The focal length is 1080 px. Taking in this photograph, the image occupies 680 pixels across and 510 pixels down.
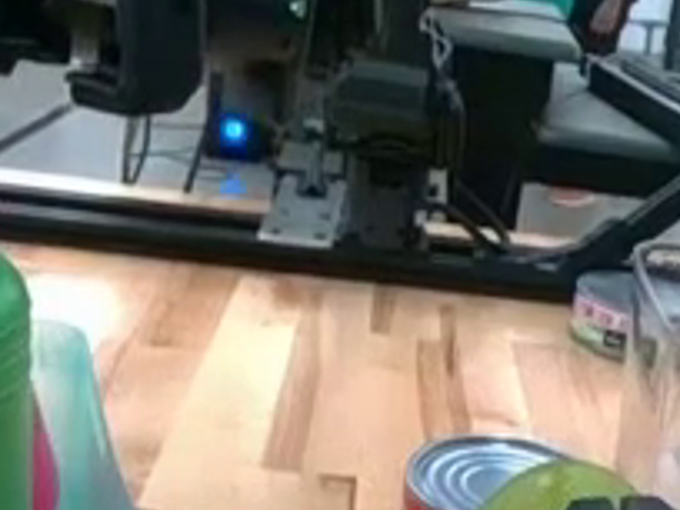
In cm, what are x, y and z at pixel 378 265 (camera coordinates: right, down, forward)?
(2.9, 0.8, 75.0)

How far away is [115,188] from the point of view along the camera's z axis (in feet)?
2.78

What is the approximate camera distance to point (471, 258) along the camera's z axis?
77.0 cm

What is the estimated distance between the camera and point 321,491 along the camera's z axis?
47.1 centimetres

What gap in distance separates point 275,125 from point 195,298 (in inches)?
10.31

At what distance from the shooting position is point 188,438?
0.51 m

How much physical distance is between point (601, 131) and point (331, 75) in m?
0.72

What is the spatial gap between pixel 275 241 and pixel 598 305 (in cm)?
22.6

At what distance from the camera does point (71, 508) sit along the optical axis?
14.15 inches

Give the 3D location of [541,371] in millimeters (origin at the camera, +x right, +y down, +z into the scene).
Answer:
(120, 69, 627)

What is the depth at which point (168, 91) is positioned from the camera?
310 mm

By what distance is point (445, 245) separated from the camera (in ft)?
2.64

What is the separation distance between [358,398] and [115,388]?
121 mm

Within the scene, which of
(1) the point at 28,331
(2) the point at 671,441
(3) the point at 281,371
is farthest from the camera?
(3) the point at 281,371

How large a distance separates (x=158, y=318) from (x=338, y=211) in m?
0.18

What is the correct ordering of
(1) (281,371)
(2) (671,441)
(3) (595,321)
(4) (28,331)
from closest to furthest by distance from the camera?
(4) (28,331) → (2) (671,441) → (1) (281,371) → (3) (595,321)

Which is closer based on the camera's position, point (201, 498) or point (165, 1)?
point (165, 1)

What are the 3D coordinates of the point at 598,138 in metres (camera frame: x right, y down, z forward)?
(0.269, -0.121, 1.110)

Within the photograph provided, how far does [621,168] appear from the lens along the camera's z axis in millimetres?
1097

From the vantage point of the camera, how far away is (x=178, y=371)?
1.914 ft

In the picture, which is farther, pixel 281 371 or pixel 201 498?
pixel 281 371

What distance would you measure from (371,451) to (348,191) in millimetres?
283
